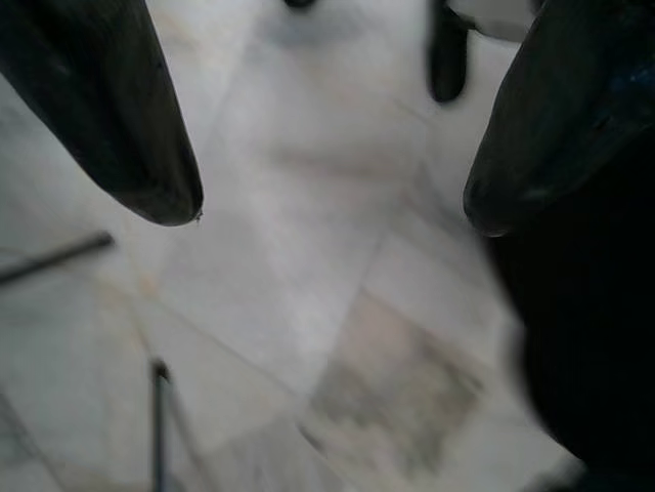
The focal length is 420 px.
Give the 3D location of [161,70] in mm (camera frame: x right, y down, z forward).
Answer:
(-31, -31, 75)

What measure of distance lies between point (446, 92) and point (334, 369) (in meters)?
0.43

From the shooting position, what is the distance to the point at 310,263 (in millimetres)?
626

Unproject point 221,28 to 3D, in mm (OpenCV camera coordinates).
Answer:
(-161, -312, 616)

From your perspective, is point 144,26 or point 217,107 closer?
point 144,26

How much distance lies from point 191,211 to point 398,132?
53.9cm

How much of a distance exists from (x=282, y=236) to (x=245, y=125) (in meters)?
0.17

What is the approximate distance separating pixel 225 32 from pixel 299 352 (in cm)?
49.0

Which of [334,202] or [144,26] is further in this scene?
[334,202]

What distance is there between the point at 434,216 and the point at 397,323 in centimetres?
16.8

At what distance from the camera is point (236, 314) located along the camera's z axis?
2.050 feet

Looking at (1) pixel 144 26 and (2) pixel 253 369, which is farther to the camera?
(2) pixel 253 369

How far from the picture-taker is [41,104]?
66 mm

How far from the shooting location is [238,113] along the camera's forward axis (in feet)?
1.98

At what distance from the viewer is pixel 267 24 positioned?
2.011 ft

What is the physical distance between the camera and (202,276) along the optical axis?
2.032 feet

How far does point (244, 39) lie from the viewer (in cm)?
61.2

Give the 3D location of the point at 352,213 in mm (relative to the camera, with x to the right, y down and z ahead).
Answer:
(34, -37, 616)

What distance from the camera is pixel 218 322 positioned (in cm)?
62.4

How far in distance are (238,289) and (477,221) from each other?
0.56m

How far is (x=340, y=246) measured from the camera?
24.52 inches
